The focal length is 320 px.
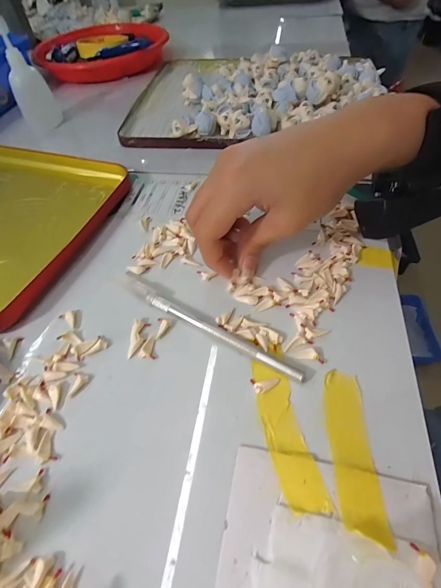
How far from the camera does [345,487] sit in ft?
0.49

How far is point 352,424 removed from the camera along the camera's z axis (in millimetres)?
170

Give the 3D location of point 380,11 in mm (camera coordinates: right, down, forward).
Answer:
(481, -847, 951)

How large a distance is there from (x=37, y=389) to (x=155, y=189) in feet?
0.68

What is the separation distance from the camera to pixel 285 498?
14.8 cm

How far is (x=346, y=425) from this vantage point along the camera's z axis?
0.17 m

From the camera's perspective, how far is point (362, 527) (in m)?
0.14

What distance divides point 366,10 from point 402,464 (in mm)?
1300

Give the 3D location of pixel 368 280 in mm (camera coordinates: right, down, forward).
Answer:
(106, -10, 227)

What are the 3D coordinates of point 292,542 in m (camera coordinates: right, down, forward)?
(0.031, 0.107, 0.137)

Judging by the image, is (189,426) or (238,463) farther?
(189,426)

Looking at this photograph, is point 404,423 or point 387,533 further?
point 404,423

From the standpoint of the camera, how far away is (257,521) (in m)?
0.14

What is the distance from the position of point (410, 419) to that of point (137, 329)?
167 millimetres

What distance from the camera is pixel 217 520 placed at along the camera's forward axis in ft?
0.49

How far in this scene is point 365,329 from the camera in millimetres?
204

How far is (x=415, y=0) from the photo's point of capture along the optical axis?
906 millimetres

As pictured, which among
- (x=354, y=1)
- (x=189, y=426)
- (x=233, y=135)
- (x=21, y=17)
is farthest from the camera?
(x=354, y=1)

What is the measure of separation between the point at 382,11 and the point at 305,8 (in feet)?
1.49

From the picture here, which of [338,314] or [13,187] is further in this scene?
[13,187]

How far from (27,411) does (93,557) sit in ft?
0.28

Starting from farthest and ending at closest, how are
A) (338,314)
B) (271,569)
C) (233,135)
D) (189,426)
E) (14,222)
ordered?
1. (233,135)
2. (14,222)
3. (338,314)
4. (189,426)
5. (271,569)

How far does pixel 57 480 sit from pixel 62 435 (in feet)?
0.07
